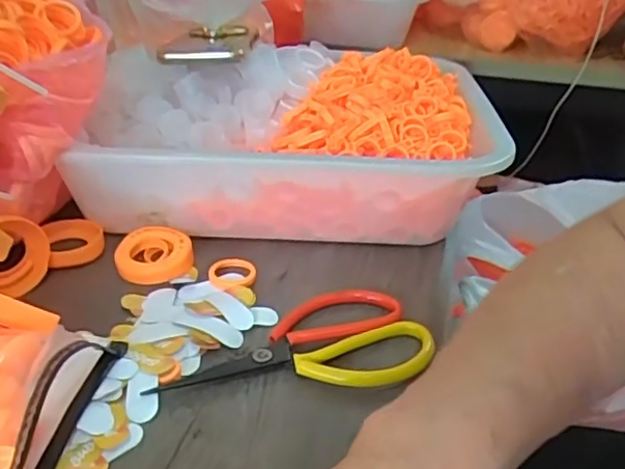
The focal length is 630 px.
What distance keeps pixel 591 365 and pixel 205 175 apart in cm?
28.3

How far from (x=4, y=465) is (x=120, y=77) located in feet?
1.211

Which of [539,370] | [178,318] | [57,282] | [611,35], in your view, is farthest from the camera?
[611,35]

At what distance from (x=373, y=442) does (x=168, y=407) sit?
0.543 ft

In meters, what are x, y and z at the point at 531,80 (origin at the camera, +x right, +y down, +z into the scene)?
(0.343, -0.241, 0.991)

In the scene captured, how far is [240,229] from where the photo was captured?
0.501m

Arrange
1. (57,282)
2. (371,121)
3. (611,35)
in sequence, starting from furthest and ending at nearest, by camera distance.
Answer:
(611,35)
(371,121)
(57,282)

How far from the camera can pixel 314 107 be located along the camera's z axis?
54.9 centimetres

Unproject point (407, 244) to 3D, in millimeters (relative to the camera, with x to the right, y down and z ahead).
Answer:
(77, 8, 507)

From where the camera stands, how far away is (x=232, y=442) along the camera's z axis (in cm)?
34.2

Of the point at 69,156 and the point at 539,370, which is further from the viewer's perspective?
the point at 69,156

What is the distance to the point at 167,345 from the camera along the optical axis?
1.301 feet

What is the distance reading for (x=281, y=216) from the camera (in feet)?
1.620

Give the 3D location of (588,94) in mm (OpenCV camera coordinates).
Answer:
(424, -214, 974)

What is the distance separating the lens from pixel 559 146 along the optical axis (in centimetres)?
103.2

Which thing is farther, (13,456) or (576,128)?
(576,128)

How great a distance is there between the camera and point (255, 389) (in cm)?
37.3

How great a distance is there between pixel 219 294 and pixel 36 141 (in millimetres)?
162

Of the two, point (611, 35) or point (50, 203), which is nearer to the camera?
point (50, 203)

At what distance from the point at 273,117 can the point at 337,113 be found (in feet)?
0.187

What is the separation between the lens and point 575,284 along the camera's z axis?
0.286m

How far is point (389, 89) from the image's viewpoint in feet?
1.746

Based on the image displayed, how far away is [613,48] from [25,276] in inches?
37.23
